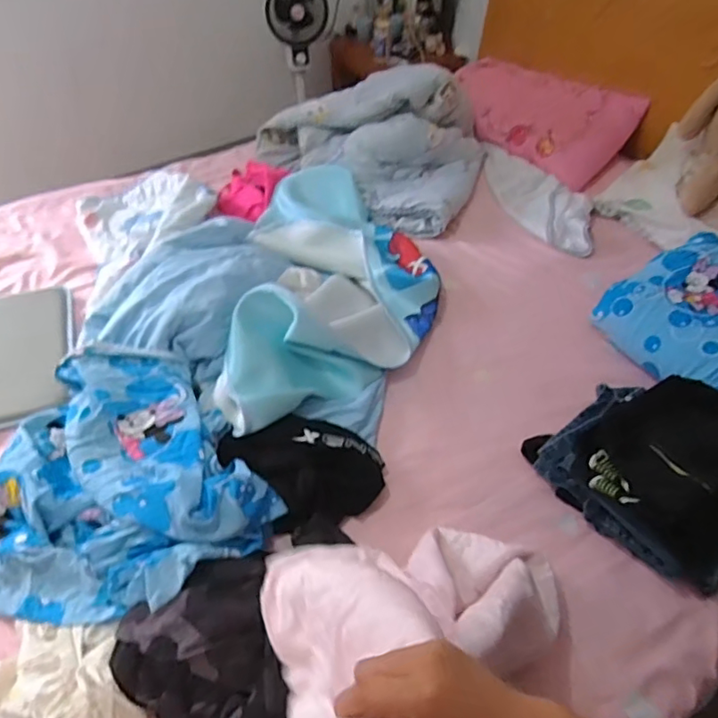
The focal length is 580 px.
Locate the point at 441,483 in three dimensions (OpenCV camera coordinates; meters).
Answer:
(0.151, 0.227, 1.029)

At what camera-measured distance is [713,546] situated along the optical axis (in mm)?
873

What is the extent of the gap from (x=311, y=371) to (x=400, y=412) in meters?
0.19

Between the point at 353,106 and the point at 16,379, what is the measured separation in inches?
43.56

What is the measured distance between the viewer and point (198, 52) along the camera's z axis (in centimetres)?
229.7

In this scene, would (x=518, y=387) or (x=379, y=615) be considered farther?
(x=518, y=387)

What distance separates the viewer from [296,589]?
2.329ft

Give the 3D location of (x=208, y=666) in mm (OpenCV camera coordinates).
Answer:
(-199, 413, 771)

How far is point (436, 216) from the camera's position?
1.51 m

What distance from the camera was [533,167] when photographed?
171.1 centimetres

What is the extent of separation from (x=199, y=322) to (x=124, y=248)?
478mm

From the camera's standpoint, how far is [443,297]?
4.499ft

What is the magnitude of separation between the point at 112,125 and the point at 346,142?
3.826 feet

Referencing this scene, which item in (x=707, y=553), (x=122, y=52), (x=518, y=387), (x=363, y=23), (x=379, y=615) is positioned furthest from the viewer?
(x=363, y=23)

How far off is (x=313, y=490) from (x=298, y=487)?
0.079 ft

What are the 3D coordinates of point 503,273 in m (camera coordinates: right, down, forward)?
(0.359, -0.205, 1.414)

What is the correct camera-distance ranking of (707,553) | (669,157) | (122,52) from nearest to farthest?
(707,553)
(669,157)
(122,52)

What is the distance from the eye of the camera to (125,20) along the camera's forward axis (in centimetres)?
217.1

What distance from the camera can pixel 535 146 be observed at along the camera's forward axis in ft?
5.67

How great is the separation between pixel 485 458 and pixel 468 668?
73.2cm

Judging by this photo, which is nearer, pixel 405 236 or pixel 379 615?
pixel 379 615

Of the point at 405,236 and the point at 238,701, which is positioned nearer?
the point at 238,701

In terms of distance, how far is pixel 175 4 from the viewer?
218.8cm
